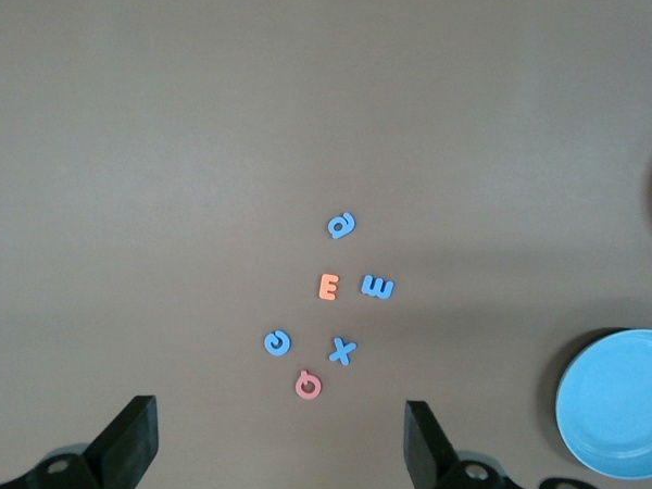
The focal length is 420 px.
> can u tell if the orange letter near (329, 280) is left or right of gripper
Right
> If the jaws kept going straight ahead, would they pass within 4.8 cm of the blue letter near (380, 288)?
No
> In the approach direction, what's the distance between the fingertips and the blue letter near (380, 288)?
Approximately 37.3 cm
